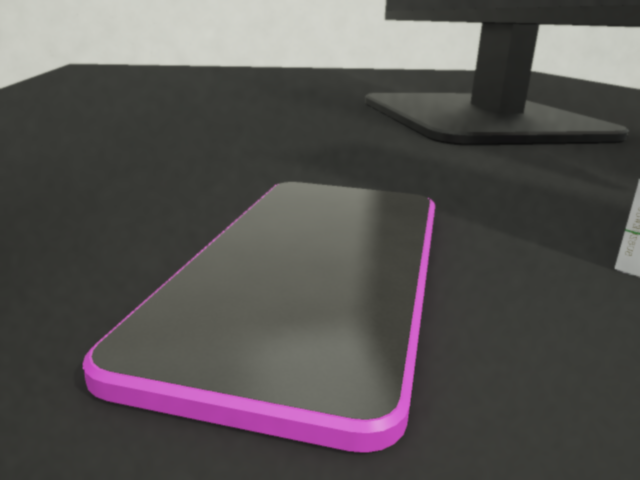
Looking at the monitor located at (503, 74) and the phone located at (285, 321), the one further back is the monitor.
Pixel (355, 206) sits 23 cm from the camera.
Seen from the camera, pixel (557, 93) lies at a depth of 71 cm.
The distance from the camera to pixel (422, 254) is 18 cm.
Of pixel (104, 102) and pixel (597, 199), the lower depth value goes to pixel (597, 199).
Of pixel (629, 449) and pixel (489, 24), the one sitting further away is pixel (489, 24).
